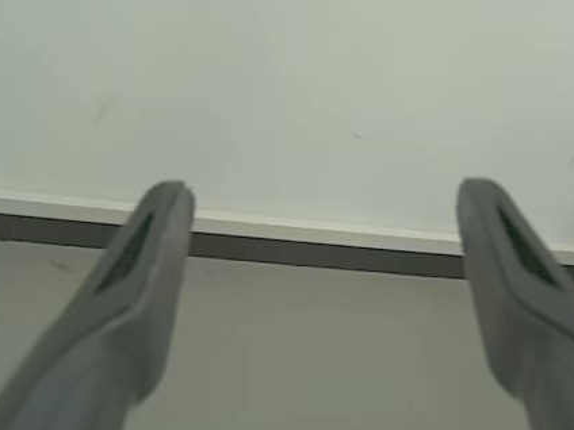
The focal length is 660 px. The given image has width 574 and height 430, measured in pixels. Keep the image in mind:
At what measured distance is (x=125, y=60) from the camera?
2.193 ft

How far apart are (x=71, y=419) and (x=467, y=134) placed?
28.33 inches

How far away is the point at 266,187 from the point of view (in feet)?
2.536

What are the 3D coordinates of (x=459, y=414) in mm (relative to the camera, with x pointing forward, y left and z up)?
(712, -184, -211)

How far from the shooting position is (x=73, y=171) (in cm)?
74.4

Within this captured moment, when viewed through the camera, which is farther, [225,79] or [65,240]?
[65,240]

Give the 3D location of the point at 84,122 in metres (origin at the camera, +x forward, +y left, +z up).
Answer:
(0.708, 0.215, 0.100)

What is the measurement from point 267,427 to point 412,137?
0.345m

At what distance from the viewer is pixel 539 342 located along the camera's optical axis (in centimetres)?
7.8

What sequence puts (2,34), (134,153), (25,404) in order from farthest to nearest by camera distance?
(134,153), (2,34), (25,404)

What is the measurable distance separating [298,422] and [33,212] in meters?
0.374

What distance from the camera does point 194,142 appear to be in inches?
28.77

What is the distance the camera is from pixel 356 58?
680mm

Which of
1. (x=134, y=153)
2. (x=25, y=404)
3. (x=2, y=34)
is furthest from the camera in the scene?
(x=134, y=153)

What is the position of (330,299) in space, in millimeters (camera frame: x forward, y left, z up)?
(813, -56, -102)

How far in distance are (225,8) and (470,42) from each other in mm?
258

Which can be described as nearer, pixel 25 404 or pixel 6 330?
pixel 25 404

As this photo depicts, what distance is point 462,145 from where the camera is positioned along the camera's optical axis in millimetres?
753

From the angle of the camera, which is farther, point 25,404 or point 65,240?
point 65,240

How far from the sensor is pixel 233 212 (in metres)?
0.792

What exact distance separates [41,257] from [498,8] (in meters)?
0.582

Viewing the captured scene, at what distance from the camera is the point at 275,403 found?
68.4cm

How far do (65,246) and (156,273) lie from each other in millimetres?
752
